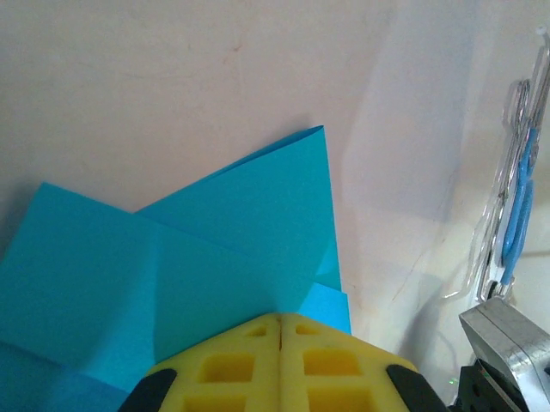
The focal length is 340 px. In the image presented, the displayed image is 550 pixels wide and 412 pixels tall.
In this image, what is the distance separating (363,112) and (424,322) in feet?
0.539

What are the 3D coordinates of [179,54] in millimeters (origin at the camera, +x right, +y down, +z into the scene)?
(-17, -27, 61)

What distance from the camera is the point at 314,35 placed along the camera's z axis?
0.285 feet

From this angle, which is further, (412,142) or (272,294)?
(412,142)

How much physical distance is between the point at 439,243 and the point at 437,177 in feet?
0.160

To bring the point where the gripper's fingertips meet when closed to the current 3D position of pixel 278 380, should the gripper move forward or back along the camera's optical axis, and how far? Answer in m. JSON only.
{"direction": "back", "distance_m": 0.034}

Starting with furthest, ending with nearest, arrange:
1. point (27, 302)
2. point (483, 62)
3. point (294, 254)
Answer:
point (483, 62), point (294, 254), point (27, 302)

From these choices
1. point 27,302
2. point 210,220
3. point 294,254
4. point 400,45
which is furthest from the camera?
point 400,45

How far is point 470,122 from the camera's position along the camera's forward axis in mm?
211

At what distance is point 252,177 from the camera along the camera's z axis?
0.078 meters

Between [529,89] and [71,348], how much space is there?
1.388 feet

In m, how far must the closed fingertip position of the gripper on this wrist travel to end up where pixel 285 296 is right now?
0.010

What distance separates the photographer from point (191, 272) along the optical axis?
69mm

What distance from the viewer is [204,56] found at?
6.5 centimetres

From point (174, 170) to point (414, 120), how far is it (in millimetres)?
116

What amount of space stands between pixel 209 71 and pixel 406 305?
16.5 centimetres

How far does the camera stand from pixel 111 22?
0.169 ft

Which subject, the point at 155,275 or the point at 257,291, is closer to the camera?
the point at 155,275

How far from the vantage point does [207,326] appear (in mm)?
75

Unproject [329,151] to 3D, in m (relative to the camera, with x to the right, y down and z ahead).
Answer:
(0.016, -0.016, 0.101)

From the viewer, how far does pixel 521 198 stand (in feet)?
1.397

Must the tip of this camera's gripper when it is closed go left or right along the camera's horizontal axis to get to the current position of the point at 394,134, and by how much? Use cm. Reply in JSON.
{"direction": "right", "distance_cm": 4.5}

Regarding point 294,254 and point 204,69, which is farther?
point 294,254

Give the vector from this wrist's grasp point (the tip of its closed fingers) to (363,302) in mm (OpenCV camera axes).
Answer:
(35, 6, 47)

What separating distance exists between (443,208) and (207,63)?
177mm

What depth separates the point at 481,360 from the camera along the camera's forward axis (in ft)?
0.602

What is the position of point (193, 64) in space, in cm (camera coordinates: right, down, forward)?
(-1.5, -2.6, 6.3)
